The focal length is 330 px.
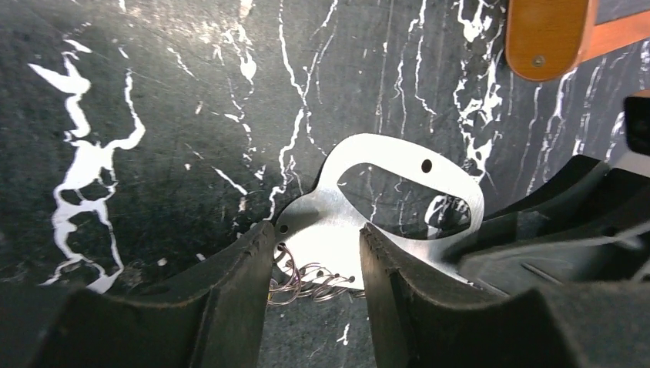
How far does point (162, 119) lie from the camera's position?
0.114m

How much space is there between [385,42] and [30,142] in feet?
0.462

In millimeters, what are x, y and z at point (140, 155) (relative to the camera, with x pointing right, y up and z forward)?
(-63, 10, 113)

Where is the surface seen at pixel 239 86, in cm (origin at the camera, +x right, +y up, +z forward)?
(-3.2, 3.7, 12.5)

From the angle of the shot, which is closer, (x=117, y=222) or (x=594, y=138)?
(x=117, y=222)

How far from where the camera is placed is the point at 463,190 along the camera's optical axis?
22.7 cm

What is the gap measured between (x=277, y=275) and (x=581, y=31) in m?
0.199

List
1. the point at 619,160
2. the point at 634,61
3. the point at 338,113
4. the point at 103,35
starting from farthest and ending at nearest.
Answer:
the point at 619,160 → the point at 634,61 → the point at 338,113 → the point at 103,35

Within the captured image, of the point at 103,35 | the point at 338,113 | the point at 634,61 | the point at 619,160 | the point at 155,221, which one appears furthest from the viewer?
the point at 619,160

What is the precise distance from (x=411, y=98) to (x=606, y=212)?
0.140 metres

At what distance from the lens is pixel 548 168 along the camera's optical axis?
0.293 meters

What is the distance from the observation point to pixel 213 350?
0.067 m

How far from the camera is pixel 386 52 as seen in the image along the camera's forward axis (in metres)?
0.159

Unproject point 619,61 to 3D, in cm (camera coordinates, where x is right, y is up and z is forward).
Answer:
(27.1, 11.3, 30.8)

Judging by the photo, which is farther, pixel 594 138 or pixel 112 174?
pixel 594 138

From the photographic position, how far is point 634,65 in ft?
1.087

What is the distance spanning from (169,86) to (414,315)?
103 millimetres

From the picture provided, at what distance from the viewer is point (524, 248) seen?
19.0 centimetres

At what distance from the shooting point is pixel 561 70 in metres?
0.186

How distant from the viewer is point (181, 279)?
81mm

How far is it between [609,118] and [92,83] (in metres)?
0.431

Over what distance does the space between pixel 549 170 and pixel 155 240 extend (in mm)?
316

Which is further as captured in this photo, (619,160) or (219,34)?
(619,160)
